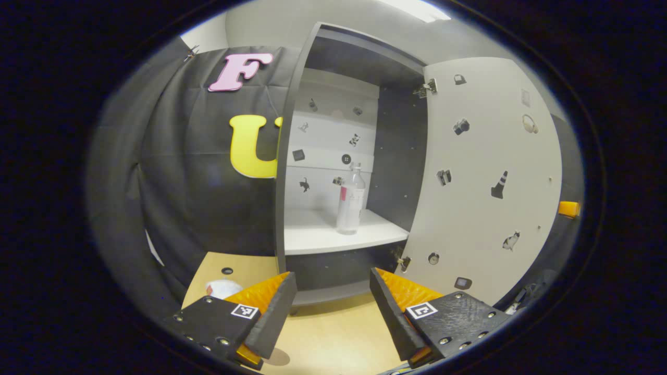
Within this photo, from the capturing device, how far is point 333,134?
59.0 centimetres

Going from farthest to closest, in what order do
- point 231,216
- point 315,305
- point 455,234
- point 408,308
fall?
point 231,216 > point 315,305 > point 455,234 > point 408,308

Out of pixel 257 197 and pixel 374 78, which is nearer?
pixel 374 78

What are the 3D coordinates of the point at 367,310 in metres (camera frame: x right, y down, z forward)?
(0.125, 0.498, 0.451)

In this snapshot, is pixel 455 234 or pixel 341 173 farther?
pixel 341 173

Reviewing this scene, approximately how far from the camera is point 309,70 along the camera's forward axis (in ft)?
1.611

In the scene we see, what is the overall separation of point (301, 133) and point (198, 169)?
51.4 cm

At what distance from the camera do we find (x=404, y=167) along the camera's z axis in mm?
494

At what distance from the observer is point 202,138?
548mm

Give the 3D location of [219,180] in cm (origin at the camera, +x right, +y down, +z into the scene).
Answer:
(-50.5, -5.2, 61.6)

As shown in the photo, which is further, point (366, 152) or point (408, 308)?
point (366, 152)

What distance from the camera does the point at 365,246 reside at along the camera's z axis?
1.284 ft

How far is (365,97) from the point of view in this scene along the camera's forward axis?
0.594 m

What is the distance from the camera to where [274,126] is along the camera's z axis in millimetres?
664

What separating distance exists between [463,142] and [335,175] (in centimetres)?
45.7

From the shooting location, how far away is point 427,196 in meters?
0.400

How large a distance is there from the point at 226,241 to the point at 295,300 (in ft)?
1.771

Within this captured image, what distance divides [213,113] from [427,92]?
2.839 ft

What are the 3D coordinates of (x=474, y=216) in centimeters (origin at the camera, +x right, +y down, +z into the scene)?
(30.3, 6.2, 25.4)

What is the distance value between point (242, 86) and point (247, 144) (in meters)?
0.358

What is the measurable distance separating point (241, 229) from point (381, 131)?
80.2 cm

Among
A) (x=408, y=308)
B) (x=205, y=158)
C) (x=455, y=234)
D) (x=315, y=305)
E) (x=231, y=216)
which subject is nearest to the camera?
(x=408, y=308)

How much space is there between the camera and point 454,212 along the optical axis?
30.9 centimetres
